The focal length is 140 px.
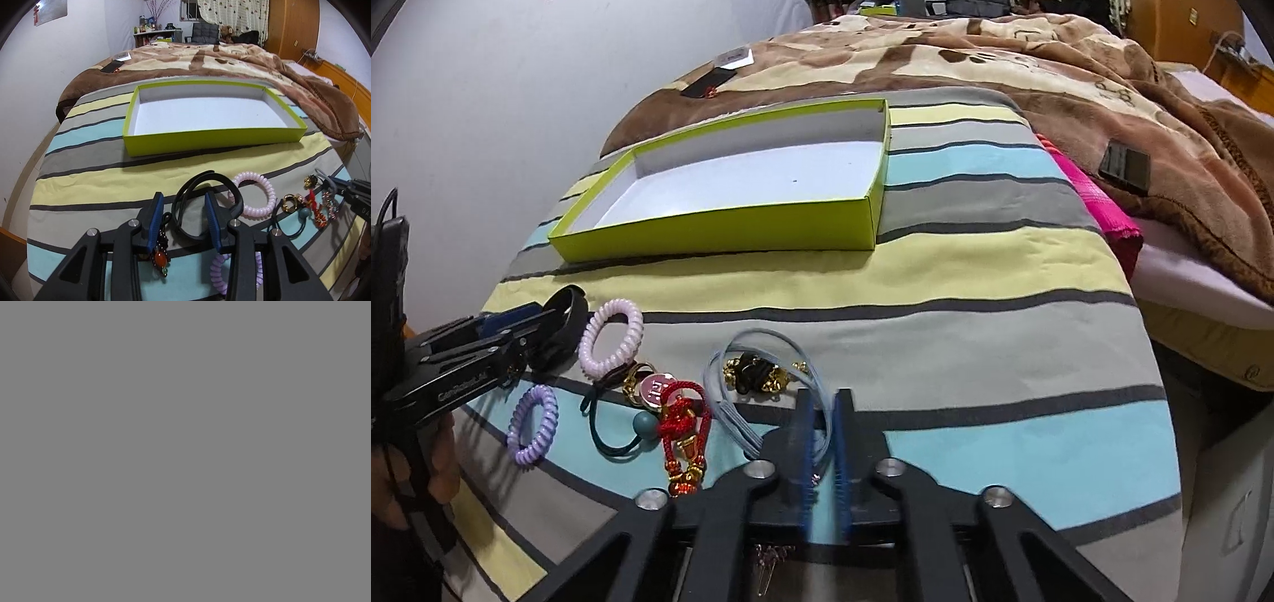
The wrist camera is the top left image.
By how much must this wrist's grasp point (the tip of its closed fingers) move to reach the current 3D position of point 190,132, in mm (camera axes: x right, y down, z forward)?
(7, -63, 14)

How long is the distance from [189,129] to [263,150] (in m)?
0.109

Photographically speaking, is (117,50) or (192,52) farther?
(117,50)

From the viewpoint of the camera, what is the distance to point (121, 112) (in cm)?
23.0

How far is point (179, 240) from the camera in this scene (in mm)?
110

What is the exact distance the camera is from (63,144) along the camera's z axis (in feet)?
0.589

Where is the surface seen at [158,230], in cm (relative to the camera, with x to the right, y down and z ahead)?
(-1.7, 4.8, 8.6)

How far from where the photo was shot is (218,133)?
0.499 feet

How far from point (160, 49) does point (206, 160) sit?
110.3 centimetres

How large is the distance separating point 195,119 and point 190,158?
78 millimetres

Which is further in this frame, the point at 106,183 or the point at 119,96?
the point at 119,96

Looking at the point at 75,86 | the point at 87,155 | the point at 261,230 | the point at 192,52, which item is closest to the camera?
the point at 261,230

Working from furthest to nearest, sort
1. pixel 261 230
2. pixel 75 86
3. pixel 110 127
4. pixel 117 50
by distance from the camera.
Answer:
pixel 117 50 → pixel 75 86 → pixel 110 127 → pixel 261 230

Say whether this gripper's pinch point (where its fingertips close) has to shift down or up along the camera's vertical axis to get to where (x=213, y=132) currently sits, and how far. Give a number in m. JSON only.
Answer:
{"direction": "up", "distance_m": 0.064}

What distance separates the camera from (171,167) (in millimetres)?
157

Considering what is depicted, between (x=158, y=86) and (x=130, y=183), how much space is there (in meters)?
0.190

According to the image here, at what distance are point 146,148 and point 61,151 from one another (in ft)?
0.522

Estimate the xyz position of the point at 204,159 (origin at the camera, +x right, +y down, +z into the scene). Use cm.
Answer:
(2.4, 0.1, 16.3)

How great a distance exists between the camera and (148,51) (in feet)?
2.665

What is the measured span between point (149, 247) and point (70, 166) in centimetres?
17.2

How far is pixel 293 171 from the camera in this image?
0.501 feet

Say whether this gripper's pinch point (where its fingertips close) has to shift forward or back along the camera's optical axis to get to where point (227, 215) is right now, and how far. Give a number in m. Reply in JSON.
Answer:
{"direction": "back", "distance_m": 0.045}

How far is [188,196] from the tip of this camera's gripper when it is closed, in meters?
0.007

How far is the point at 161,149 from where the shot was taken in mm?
161

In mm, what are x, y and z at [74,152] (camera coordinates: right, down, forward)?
(-164, -10, 170)

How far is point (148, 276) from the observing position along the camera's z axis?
0.087 m
